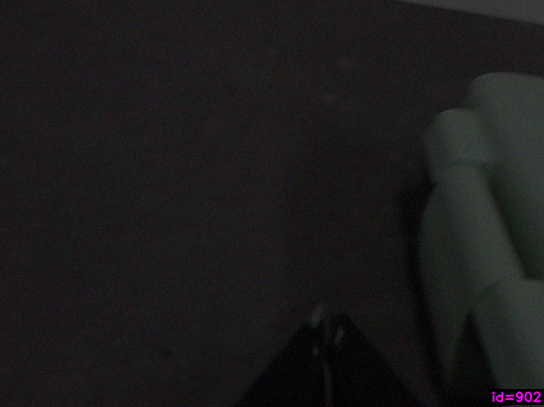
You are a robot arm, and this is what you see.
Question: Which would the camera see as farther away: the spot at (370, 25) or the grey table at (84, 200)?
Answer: spot at (370, 25)

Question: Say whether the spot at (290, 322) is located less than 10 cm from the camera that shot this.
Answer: no

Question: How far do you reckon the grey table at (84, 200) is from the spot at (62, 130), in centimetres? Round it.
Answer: 7

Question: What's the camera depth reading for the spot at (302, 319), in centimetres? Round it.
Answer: 29

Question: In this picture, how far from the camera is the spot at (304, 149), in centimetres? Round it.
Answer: 41

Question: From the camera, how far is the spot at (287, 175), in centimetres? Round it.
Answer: 38

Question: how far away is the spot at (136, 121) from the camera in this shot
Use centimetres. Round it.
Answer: 41

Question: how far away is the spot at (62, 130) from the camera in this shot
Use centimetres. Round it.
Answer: 39

